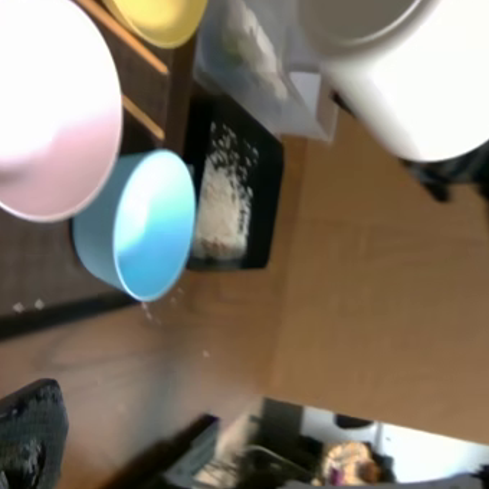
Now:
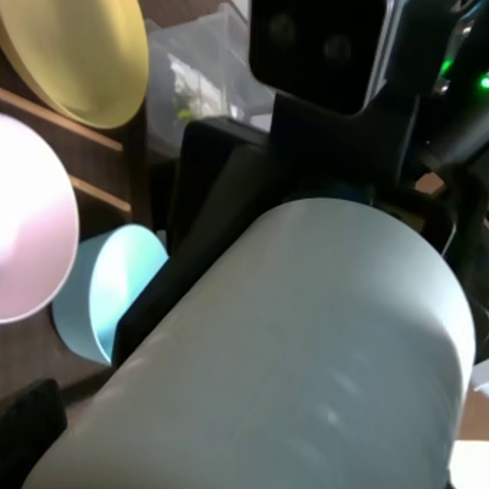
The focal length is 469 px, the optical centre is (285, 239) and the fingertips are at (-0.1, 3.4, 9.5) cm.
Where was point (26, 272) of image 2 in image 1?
[60, 175]
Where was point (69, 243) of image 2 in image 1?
[108, 155]
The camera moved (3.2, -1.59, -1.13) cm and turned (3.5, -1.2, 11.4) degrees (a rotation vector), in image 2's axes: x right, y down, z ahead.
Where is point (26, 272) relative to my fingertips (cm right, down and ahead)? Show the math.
In image 1: (60, 175)
Lens distortion: small
Corrected for the turn = (60, 175) rotated by (-3.5, 1.2, -11.4) degrees = (67, 248)
Parallax in x = 67 - 26 = 41 px
Pixels from centre = 67 - 285 = -218 px
Depth = (focal length * move right - pixels from centre * move ahead) / parallax = (469 * 3.2 - (-218) * (-1.13)) / 41 = (1500.8 - 246.34) / 41 = 1254.46 / 41 = 30.6 cm
Right of the camera ~ -17.1 cm
Down from the camera ~ 2.2 cm
From the fingertips = (right, down, depth) - fingertips = (-17.1, 2.2, 30.6) - (-0.1, 3.4, 9.5) = (-17.0, -1.2, 21.1) cm
Would the fingertips close on that exact spot? no
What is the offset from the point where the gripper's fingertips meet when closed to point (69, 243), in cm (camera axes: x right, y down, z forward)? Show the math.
In image 1: (108, 155)
Lens distortion: small
Corrected for the turn = (108, 155) rotated by (-3.5, 1.2, -11.4) degrees = (110, 220)
Parallax in x = 110 - 69 = 41 px
Pixels from centre = 110 - 285 = -175 px
Depth = (focal length * move right - pixels from centre * move ahead) / parallax = (469 * 3.2 - (-175) * (-1.13)) / 41 = (1500.8 - 197.75) / 41 = 1303.05 / 41 = 31.8 cm
Right of the camera = (x - centre x) * depth / focal length = (69 - 285) * 31.8 / 469 = -14.6 cm
Down from the camera = (y - centre y) * depth / focal length = (243 - 239) * 31.8 / 469 = 0.3 cm
From the fingertips = (right, down, depth) - fingertips = (-14.6, 0.3, 31.8) - (-0.1, 3.4, 9.5) = (-14.5, -3.1, 22.3) cm
Would the fingertips close on that exact spot? no
